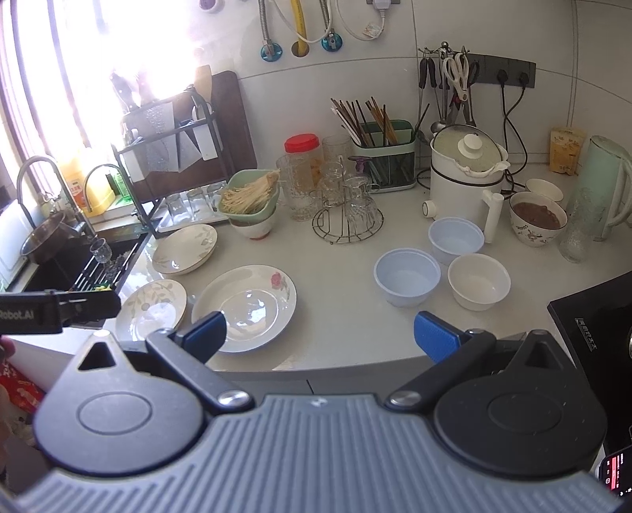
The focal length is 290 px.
the white bowl at [479, 280] depth (from camera) (millimeters) = 492
Distance (the point at [562, 336], the point at [269, 126]) (millimeters) = 848
